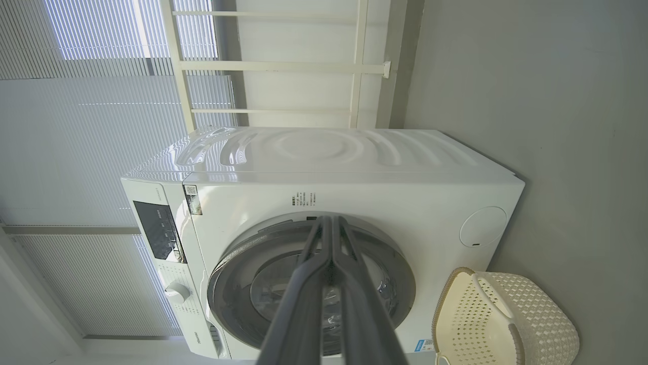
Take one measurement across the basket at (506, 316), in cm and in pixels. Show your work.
Actual size ≈ 27.2 cm
Edge pixels: (434, 316), (566, 316)
Size in pixels = 566 - 434 = 132 px
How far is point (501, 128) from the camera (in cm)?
56.4
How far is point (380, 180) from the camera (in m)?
0.459
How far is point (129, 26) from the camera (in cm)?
101.6
